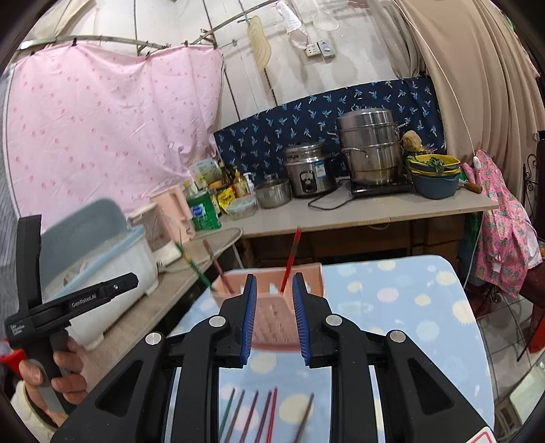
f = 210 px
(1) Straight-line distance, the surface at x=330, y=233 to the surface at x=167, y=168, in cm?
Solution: 85.3
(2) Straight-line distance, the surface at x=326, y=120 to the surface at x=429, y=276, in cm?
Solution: 99.4
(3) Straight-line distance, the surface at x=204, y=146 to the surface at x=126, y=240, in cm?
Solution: 98.9
